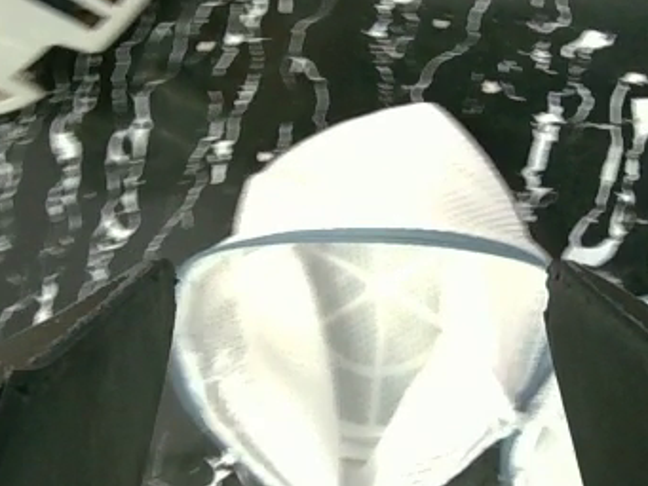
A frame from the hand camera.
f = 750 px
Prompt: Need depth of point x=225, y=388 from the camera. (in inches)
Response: It's roughly 13.6 inches from the lens.

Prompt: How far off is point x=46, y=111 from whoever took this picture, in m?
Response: Approximately 0.518 meters.

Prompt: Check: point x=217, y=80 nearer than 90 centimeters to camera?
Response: Yes

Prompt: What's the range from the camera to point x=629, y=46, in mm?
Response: It's 352 millimeters away.

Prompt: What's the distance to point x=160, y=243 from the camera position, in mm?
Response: Close to 459 millimeters.

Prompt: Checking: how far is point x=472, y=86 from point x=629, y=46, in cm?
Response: My estimate is 8.1 centimeters.

